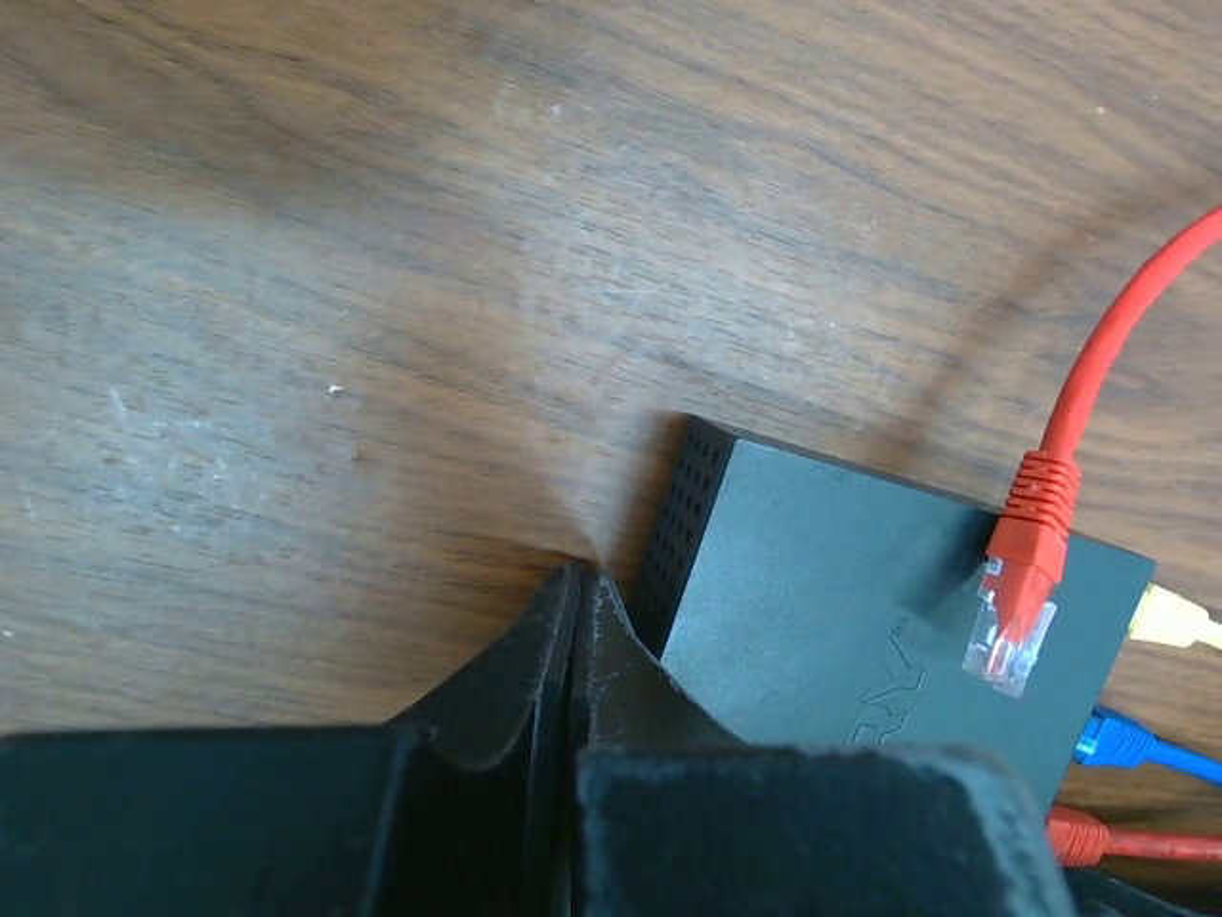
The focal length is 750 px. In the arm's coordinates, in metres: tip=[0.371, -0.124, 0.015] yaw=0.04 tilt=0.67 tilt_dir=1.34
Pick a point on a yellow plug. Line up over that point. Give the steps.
Yellow plug: at (1169, 619)
Where the gripper would land: (579, 580)
Offset right in the picture ~ 0.143 m
Offset up in the picture ~ -0.019 m
Picture right, in the arm's axes = (cos(yaw), sin(yaw)) = (cos(0.04), sin(0.04)) = (0.999, 0.040)
Picture up, in the arm's axes = (-sin(yaw), cos(yaw)) = (-0.040, 0.999)
Move = offset right * picture right + offset up * picture up = 0.143 * (0.999, 0.040) + (-0.019) * (-0.040, 0.999) = (0.144, -0.013) m
Goal = tip + move = (0.371, -0.124) + (0.144, -0.013) = (0.515, -0.137) m
Distance to move = sqrt(0.144**2 + (-0.013)**2) = 0.145 m
Lined up before the move (within 0.02 m)? 0.145 >= 0.02, so no
